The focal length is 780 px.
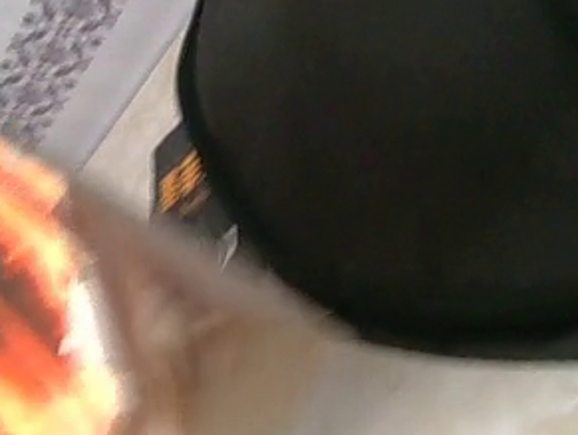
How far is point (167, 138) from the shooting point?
58.3cm

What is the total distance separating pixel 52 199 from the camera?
0.161 m

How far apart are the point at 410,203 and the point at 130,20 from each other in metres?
0.469

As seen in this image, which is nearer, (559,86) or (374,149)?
(559,86)

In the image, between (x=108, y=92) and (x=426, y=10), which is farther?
(x=108, y=92)

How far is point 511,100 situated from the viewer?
226 millimetres

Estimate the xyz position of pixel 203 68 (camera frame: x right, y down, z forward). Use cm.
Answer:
(-3.6, -6.4, 33.3)

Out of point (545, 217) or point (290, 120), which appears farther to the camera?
point (290, 120)

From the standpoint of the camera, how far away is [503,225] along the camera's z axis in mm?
231

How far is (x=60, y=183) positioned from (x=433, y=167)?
0.128 metres

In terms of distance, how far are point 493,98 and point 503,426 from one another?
0.140 meters

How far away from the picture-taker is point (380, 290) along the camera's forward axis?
0.853 feet

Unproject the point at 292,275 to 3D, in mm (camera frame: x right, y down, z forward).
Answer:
(1, 21, 288)

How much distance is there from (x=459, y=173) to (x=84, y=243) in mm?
131

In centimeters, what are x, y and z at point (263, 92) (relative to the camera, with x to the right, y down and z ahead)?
(-1.0, -4.9, 30.7)

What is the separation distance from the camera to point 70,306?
14.6cm

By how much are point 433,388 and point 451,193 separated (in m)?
0.126

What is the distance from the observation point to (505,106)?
0.228 m

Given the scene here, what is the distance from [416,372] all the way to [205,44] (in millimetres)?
172

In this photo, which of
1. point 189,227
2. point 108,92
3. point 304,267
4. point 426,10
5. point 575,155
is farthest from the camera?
point 108,92

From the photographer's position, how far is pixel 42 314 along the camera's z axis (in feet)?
0.502

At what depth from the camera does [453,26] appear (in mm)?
239

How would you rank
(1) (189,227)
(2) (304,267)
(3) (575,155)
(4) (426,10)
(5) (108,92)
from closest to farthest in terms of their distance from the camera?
(3) (575,155) → (4) (426,10) → (2) (304,267) → (1) (189,227) → (5) (108,92)
